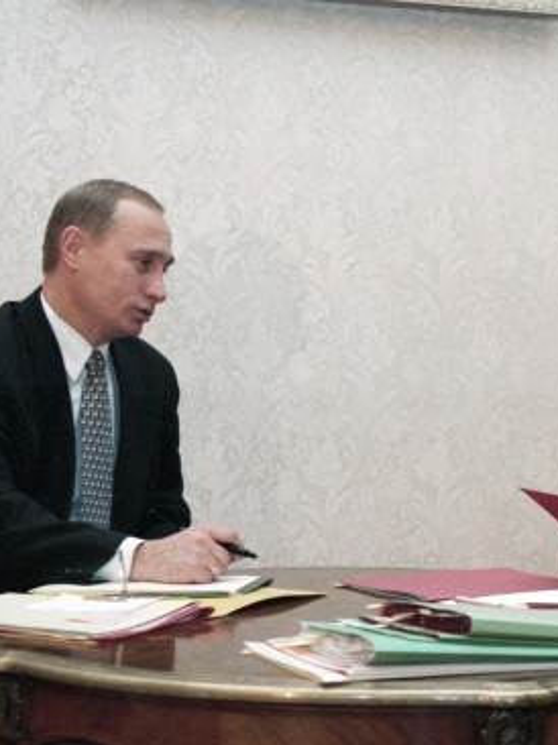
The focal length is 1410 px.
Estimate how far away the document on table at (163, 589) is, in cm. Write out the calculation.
Opposite edges: (34, 593), (272, 581)
True size: about 36.9 cm
Apparent size = sqrt((272 - 34)^2 + (593 - 581)^2) = 238 px
Distance = focal length * true size / apparent size = 1410 * 36.9 / 238 = 218.6 cm
